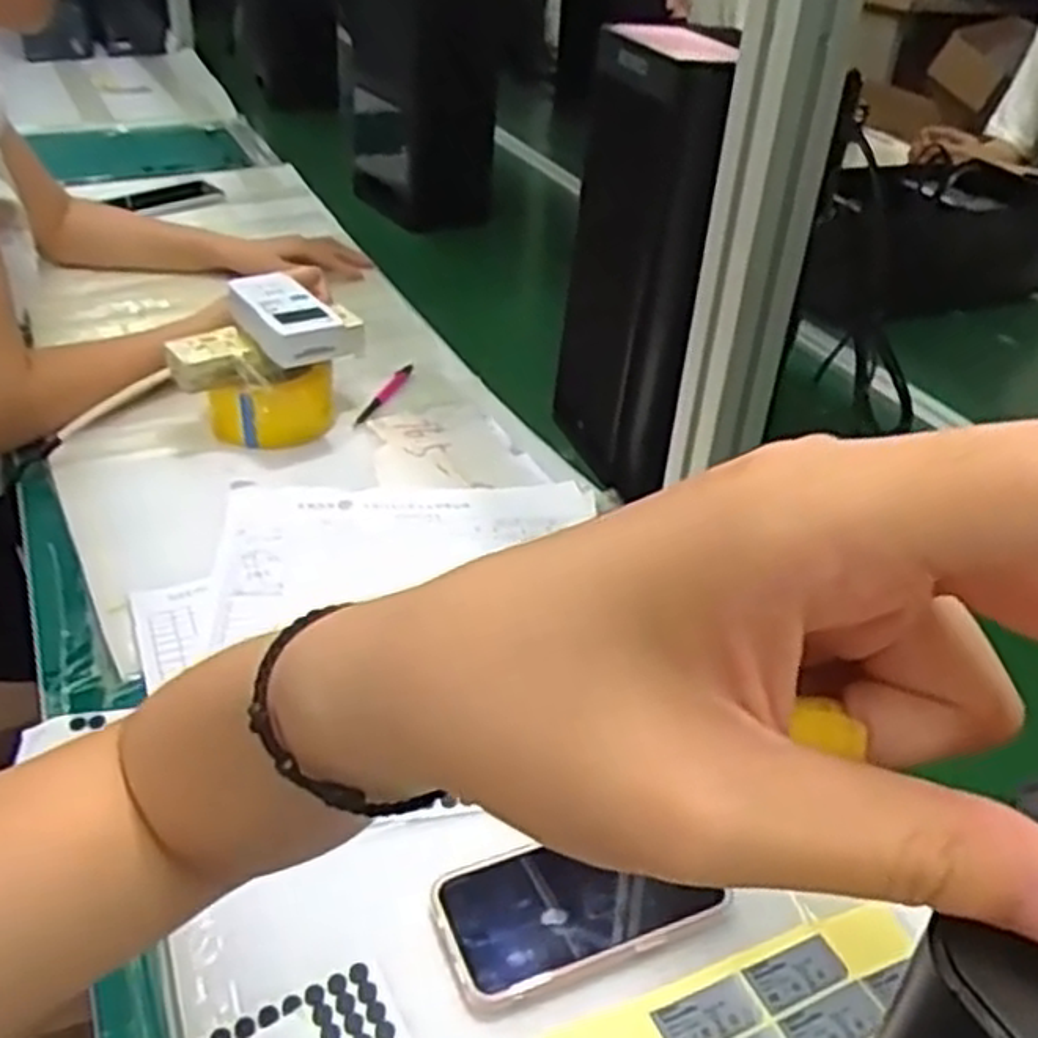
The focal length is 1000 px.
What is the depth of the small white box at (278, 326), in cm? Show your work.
Opposite edges: (244, 277), (326, 359)
Physical size parallel to the image plane: about 10.2 cm
Apparent size = sqrt((326 - 244)^2 + (359 - 277)^2) = 116 px
Distance from the camera = focal length * physical size / apparent size = 1000 * 10.2 / 116 = 87.9 cm
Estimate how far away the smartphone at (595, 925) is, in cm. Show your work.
Opposite edges: (460, 989), (725, 891)
Physical size parallel to the image plane: about 14.8 cm
Apparent size = sqrt((725 - 460)^2 + (989 - 891)^2) = 283 px
Distance from the camera = focal length * physical size / apparent size = 1000 * 14.8 / 283 = 52.3 cm
